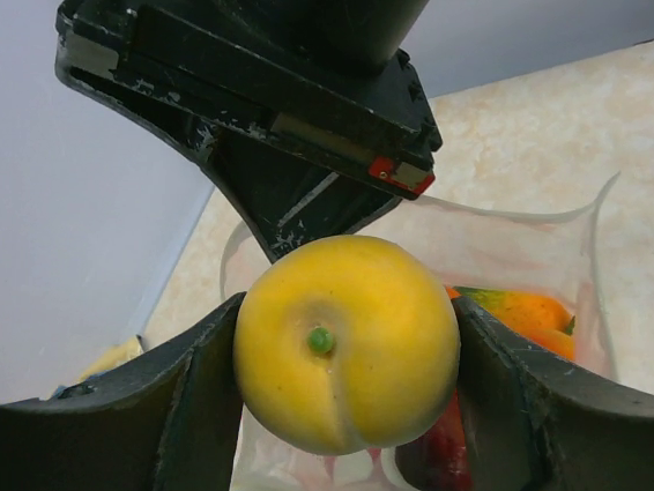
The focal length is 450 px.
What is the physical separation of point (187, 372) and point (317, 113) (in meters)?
0.066

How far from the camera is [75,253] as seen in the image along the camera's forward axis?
0.614m

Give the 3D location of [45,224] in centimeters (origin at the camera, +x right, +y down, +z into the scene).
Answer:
(-35.6, -2.6, 58.6)

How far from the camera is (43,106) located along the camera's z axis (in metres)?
0.598

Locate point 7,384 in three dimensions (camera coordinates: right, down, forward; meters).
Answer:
(-0.369, 0.161, 0.536)

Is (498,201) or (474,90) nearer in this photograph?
(498,201)

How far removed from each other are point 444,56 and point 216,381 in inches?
24.44

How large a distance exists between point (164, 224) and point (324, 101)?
0.677m

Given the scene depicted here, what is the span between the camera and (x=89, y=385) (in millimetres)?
82

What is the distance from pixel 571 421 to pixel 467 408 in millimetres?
61

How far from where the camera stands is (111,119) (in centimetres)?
67.6

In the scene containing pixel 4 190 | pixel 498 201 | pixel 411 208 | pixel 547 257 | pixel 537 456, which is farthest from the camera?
pixel 4 190

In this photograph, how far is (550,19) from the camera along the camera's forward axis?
0.540m

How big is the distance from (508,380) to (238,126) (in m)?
0.087

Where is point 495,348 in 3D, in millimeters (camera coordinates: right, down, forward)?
(37, 23, 98)

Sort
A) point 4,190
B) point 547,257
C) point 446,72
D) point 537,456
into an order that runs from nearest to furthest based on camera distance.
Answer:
point 537,456
point 547,257
point 4,190
point 446,72

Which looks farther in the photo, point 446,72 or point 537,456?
point 446,72

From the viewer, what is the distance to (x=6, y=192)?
1.819ft

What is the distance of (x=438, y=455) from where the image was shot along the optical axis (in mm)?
222

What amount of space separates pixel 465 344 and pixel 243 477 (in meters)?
0.374

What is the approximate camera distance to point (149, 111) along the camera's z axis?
0.123 metres

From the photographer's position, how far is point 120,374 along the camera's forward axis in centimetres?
8.7
